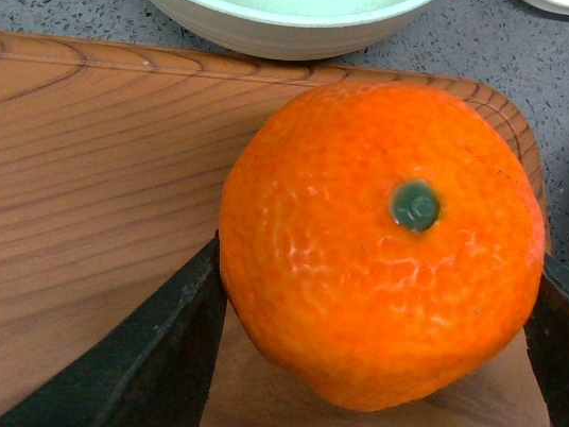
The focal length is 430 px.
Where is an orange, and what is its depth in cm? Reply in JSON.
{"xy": [379, 309], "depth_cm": 6.7}
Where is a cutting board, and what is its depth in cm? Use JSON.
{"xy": [118, 139], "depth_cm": 13.7}
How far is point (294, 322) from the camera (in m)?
0.070
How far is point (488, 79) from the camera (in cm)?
18.4
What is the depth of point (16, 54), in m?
0.139
